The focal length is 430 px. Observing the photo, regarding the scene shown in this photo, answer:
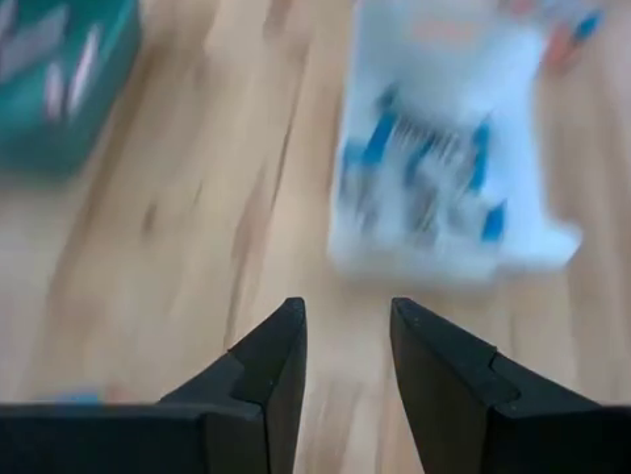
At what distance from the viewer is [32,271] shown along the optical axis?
0.879ft

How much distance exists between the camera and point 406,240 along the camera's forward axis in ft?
0.968

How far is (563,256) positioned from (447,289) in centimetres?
8.4

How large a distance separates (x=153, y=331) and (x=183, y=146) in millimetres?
139

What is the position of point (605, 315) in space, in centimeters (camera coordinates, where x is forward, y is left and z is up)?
(30.4, -20.8, -5.6)

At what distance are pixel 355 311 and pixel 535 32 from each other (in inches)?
9.27

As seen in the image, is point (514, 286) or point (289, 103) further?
point (289, 103)

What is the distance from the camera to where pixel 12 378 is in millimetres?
242

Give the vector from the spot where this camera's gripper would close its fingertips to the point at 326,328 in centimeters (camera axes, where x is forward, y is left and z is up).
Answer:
(16.7, 0.2, -3.9)

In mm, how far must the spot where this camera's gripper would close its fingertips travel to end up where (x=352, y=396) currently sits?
171

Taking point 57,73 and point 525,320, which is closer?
point 525,320

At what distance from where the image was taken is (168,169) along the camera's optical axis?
12.23 inches

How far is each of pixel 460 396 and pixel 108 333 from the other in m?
0.245

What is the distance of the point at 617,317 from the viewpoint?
1.001 feet

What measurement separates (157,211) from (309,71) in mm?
177

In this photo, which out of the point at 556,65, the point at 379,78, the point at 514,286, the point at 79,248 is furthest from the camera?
the point at 556,65

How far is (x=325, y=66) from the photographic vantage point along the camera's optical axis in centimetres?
37.1

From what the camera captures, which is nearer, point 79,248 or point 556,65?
point 79,248

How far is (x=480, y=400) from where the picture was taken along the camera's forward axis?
0.061m

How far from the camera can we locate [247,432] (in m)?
0.047

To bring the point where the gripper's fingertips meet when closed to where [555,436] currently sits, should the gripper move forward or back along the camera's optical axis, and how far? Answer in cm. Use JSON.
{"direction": "back", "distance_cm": 6.4}

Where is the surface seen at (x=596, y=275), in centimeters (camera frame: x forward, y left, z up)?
(31.7, -21.0, -2.9)

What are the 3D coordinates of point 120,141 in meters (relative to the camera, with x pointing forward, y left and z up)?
(0.316, 0.146, 0.071)

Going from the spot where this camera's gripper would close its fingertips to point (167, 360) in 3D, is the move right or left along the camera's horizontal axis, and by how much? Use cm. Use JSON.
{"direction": "left", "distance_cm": 9.9}

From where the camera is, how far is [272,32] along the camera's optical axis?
380 mm

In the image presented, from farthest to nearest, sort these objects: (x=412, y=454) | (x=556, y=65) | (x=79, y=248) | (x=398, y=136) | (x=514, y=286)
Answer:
(x=556, y=65), (x=398, y=136), (x=514, y=286), (x=79, y=248), (x=412, y=454)

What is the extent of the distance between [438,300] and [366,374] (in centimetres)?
7.3
